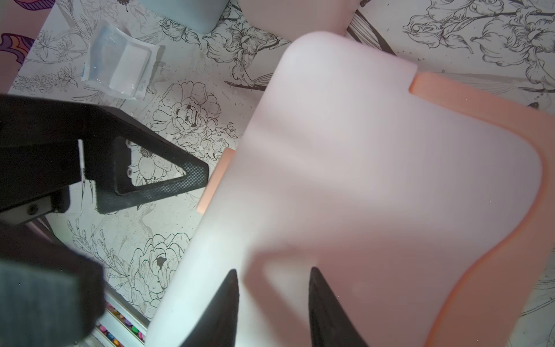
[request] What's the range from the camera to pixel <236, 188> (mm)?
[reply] 107
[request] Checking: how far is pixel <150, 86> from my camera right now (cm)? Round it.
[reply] 31
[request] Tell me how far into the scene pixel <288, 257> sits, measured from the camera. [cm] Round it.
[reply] 10
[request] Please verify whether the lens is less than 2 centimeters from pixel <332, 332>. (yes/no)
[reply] No.
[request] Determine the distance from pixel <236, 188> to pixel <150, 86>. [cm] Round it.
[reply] 30
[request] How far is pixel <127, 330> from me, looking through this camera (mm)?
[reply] 278
